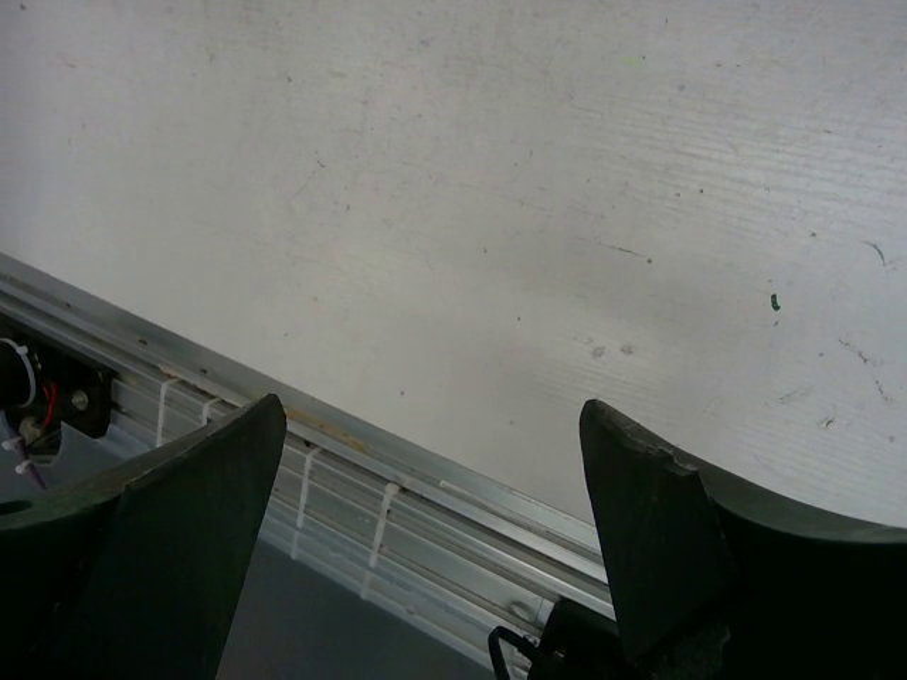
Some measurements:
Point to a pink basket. not in this picture
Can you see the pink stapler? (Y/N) N
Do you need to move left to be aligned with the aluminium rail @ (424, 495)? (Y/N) Y
